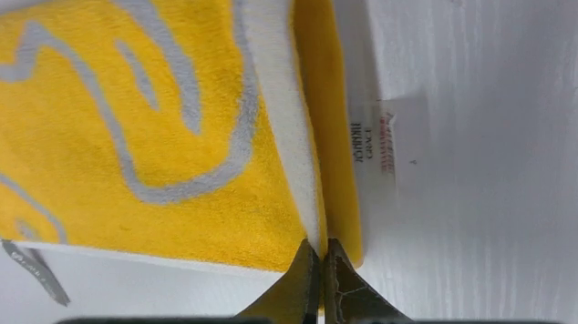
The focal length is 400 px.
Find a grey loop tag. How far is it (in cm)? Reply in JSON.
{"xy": [31, 263], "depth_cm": 27.1}
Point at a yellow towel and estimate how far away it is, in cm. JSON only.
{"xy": [133, 145], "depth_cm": 16.9}
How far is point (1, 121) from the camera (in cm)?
19.2
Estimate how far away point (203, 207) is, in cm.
17.3
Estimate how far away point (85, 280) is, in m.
0.257
